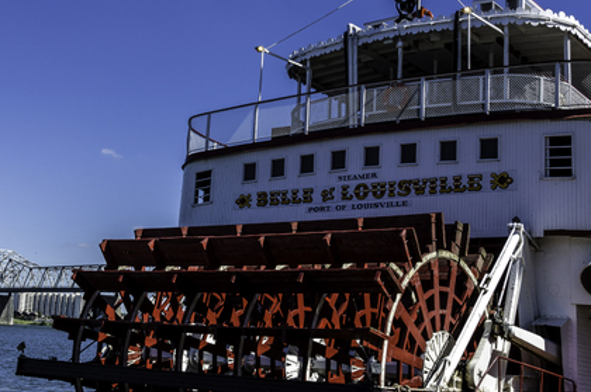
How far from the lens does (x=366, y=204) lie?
487 inches

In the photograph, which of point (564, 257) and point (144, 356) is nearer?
point (564, 257)

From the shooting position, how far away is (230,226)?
42.3 feet

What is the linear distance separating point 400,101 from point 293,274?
12.0ft

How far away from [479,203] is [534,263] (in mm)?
1037

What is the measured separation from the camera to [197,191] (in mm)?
14500

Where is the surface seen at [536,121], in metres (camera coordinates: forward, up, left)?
(11.33, 0.95, -3.06)

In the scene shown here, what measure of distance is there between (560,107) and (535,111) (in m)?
0.35

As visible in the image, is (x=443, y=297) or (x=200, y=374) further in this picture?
(x=443, y=297)

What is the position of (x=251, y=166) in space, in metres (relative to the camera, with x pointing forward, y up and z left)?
(13.68, 0.46, 0.70)

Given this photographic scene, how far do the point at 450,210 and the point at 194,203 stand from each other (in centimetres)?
456

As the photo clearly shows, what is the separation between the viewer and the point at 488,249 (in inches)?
444

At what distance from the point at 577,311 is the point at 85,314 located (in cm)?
644

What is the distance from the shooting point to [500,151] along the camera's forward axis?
11.5 m

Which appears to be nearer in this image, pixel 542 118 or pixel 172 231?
pixel 542 118

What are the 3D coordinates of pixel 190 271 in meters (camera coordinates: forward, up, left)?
(11.29, -0.98, 1.35)

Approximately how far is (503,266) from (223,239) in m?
3.58

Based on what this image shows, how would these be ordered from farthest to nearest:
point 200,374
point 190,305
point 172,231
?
point 172,231 → point 190,305 → point 200,374

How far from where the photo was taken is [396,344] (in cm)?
1034

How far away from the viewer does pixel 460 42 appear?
13.5 metres

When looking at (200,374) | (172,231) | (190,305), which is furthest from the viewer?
(172,231)

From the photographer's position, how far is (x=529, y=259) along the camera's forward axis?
11.1 metres

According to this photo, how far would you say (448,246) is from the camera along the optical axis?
10.7 meters
